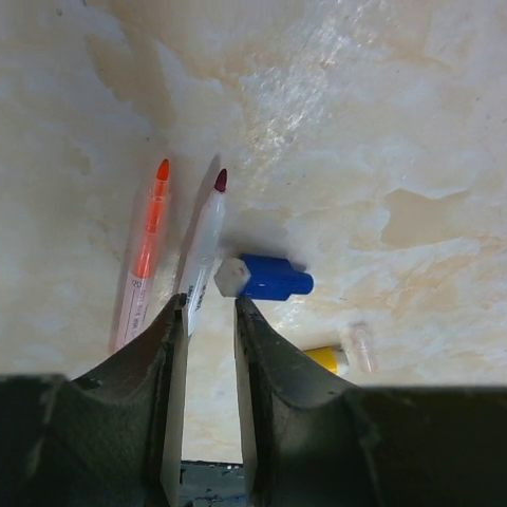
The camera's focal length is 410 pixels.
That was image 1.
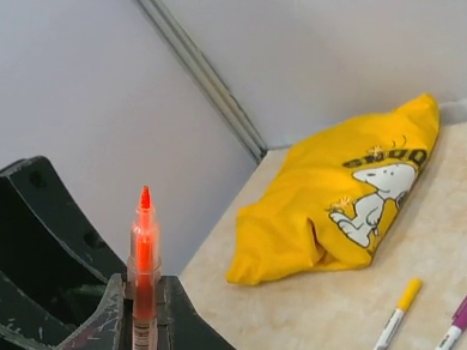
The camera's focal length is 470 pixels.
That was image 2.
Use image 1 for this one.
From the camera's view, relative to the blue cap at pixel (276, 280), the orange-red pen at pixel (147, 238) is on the left.
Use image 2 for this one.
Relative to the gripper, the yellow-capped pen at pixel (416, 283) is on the right.
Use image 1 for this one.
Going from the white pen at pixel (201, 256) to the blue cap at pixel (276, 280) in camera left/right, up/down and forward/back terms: 2.7 cm right, 0.9 cm down and 0.4 cm forward.
